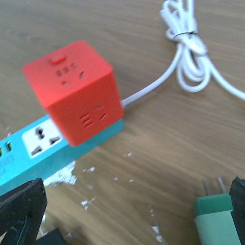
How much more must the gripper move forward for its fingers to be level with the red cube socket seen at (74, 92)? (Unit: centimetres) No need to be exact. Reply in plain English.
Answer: Looks like 7 cm.
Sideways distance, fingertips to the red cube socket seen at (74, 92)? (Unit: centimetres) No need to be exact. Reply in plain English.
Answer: My estimate is 4 cm to the left.
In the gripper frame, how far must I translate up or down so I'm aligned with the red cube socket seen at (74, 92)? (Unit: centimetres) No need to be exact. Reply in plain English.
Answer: Jog 3 cm up.
